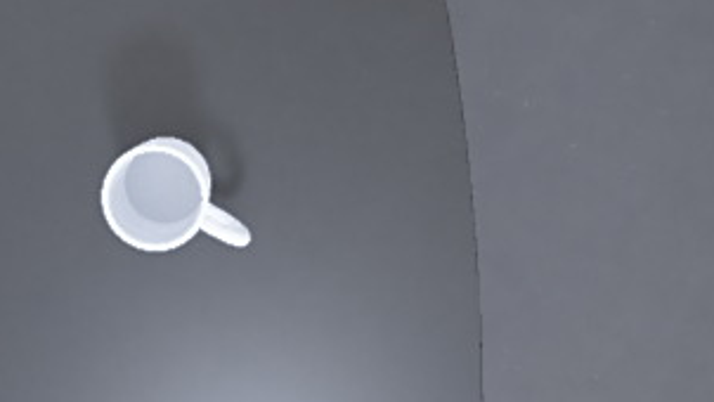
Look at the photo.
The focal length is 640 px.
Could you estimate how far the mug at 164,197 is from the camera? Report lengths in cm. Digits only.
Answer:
45.8
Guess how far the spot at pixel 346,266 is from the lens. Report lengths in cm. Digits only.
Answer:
49.9
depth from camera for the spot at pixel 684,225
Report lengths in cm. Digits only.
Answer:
133.7
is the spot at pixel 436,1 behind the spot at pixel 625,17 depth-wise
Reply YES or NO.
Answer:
NO
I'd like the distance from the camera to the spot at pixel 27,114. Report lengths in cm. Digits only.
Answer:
43.0
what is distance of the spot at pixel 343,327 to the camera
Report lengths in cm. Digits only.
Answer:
50.7
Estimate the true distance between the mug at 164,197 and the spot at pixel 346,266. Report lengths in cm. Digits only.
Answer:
15.0
